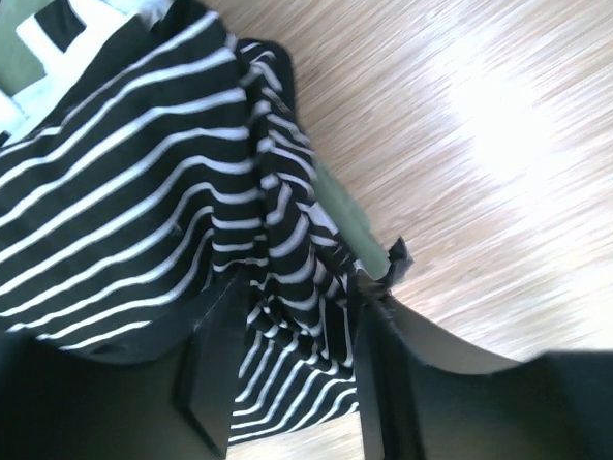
Q: How far away does pixel x=126, y=54 sit from the point where this was shot?
A: roughly 151 millimetres
Q: How far away does pixel x=124, y=154 sit from the point where this was shot?
A: roughly 124 millimetres
Q: How far away does pixel x=351, y=306 sit from the point where this was shot?
A: roughly 141 millimetres
Q: How far away does pixel x=42, y=418 sit from the point where this was shot?
A: roughly 40 millimetres
Q: How far away does pixel x=531, y=33 sit from the point where this was shot?
A: roughly 180 millimetres
Q: How far away does pixel x=216, y=353 sit from the point where this was shot?
A: roughly 99 millimetres
Q: From where this photo was taken, how far away is pixel x=611, y=204?
A: roughly 206 millimetres
